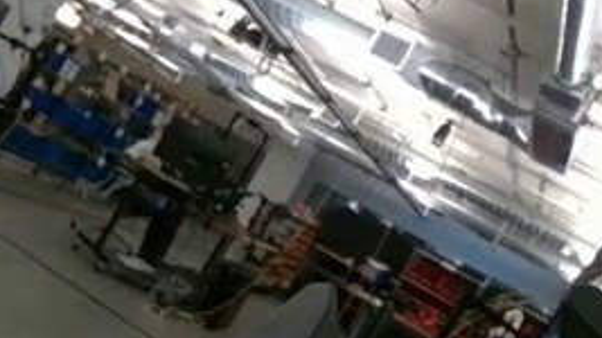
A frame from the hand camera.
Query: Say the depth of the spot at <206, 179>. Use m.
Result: About 6.1 meters
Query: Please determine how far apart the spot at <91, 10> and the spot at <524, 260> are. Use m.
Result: About 4.0 meters
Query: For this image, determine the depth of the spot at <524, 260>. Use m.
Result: About 5.5 meters
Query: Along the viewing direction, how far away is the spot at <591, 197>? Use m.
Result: About 5.4 meters
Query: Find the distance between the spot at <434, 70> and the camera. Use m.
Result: About 5.5 meters
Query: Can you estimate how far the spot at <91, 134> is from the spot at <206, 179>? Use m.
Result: About 1.0 meters
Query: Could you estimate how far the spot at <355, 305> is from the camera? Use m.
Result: About 5.8 meters
